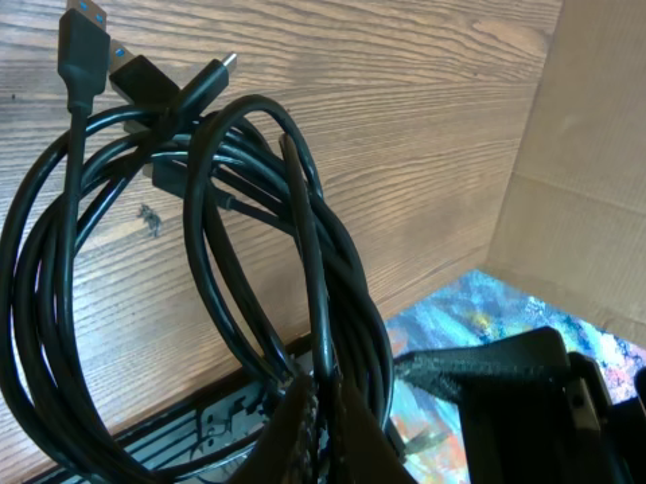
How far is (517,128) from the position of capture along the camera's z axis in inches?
29.09

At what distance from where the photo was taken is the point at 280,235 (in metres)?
0.44

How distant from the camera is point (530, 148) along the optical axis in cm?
76.5

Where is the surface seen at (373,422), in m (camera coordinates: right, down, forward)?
(0.008, 0.029, 0.071)

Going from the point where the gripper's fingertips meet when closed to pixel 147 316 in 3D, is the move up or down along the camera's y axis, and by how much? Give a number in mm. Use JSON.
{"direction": "down", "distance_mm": 29}

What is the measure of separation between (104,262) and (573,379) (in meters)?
0.31

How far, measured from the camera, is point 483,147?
0.68 m

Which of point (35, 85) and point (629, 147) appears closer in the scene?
point (35, 85)

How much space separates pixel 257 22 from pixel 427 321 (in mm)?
879

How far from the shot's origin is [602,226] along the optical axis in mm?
715

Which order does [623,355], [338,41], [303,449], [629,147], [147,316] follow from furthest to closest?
[623,355] > [629,147] > [338,41] > [147,316] > [303,449]

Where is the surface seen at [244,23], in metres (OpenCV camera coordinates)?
(-0.059, -0.163, 0.326)

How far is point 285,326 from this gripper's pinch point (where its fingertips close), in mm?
424

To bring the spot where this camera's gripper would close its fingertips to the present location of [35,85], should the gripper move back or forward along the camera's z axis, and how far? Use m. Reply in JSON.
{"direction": "forward", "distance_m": 0.158}

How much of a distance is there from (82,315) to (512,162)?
2.362 ft

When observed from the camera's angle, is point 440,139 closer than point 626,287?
Yes

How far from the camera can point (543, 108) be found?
2.415ft

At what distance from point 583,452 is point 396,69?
39.7cm

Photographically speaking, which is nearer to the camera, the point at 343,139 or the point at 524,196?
the point at 343,139

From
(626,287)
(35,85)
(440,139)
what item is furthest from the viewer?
(626,287)

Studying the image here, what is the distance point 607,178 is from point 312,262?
74.5 centimetres

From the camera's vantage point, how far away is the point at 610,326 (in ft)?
2.45

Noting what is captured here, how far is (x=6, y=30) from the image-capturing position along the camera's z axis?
0.23 metres

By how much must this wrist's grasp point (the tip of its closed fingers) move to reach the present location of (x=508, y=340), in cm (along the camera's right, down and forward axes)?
(8.0, 0.9, 9.4)

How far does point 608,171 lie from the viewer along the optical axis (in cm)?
68.8

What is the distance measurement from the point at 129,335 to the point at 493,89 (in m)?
0.57

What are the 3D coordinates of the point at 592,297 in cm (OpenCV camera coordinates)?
(47.3, 9.8, 75.5)
